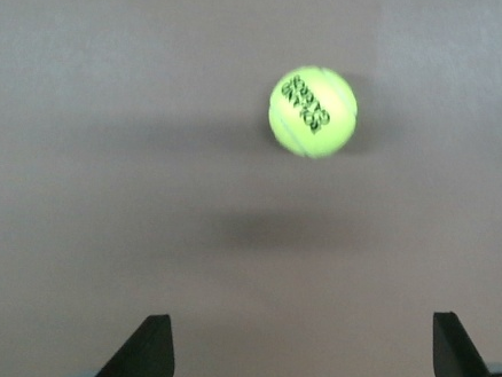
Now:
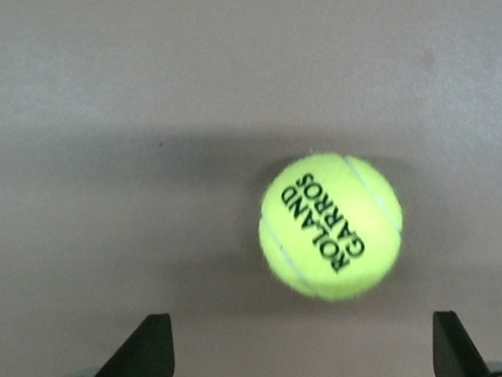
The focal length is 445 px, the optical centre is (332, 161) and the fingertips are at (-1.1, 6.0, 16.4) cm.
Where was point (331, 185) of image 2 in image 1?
[310, 81]
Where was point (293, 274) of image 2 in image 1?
[289, 136]
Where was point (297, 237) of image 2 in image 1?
[290, 113]
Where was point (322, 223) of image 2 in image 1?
[304, 103]
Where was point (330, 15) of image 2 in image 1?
out of view
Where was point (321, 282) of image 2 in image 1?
[306, 141]
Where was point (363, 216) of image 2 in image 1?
[329, 100]
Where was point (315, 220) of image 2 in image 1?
[301, 102]
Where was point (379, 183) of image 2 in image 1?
[342, 84]
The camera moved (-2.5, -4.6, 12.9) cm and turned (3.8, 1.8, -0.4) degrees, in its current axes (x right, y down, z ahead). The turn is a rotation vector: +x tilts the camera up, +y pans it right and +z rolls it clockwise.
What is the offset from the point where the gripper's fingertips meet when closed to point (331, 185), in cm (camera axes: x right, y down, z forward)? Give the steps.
Same point in image 1: (310, 81)
Lens distortion: small
Corrected for the turn = (310, 81) rotated by (-3.8, -1.8, 0.4) degrees = (297, 111)
Disparity in y = 111 - 185 = -74 px
Pixels from centre = 111 - 161 = -50 px
Depth = (focal length * move down - pixels from centre * move ahead) / disparity = (445 * (-4.6) - (-50) * 12.9) / (-74) = (-2047 - (-645)) / (-74) = -1402 / (-74) = 18.9 cm
Right of the camera = (x - centre x) * depth / focal length = (331 - 332) * 18.9 / 445 = 0.0 cm
Down from the camera = (y - centre y) * depth / focal length = (185 - 161) * 18.9 / 445 = 1.0 cm
From the fingertips = (right, down, depth) - fingertips = (0.0, 1.0, 18.9) - (-1.1, 6.0, 16.4) = (1.1, -5.0, 2.5) cm
Is that point where the fingertips would close? no
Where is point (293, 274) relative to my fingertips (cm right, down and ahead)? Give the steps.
Same point in image 1: (289, 136)
Lens distortion: small
Corrected for the turn = (289, 136) rotated by (-3.8, -1.8, 0.4) degrees = (275, 165)
Disparity in y = 165 - 274 = -109 px
Pixels from centre = 165 - 161 = 4 px
Depth = (focal length * move down - pixels from centre * move ahead) / disparity = (445 * (-4.6) - 4 * 12.9) / (-109) = (-2047 - 51.6) / (-109) = -2098.6 / (-109) = 19.3 cm
Right of the camera = (x - centre x) * depth / focal length = (293 - 332) * 19.3 / 445 = -1.7 cm
Down from the camera = (y - centre y) * depth / focal length = (274 - 161) * 19.3 / 445 = 4.9 cm
From the fingertips = (right, down, depth) - fingertips = (-1.7, 4.9, 19.3) - (-1.1, 6.0, 16.4) = (-0.6, -1.1, 2.9) cm
Is that point where the fingertips would close? no
